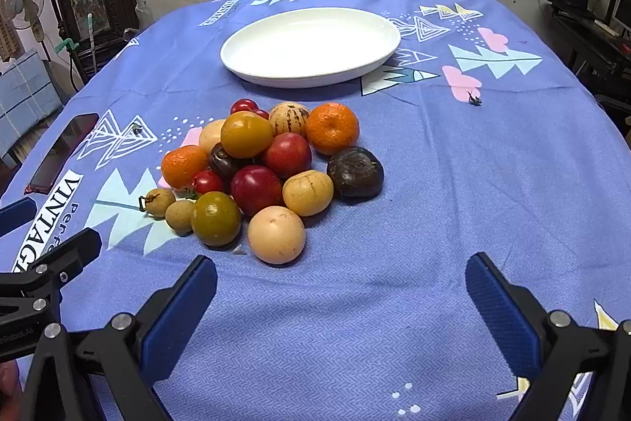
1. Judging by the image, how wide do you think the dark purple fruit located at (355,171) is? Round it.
approximately 0.04m
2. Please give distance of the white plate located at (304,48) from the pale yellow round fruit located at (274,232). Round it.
approximately 0.32m
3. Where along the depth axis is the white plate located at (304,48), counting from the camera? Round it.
approximately 0.42m
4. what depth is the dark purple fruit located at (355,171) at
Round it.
approximately 0.23m
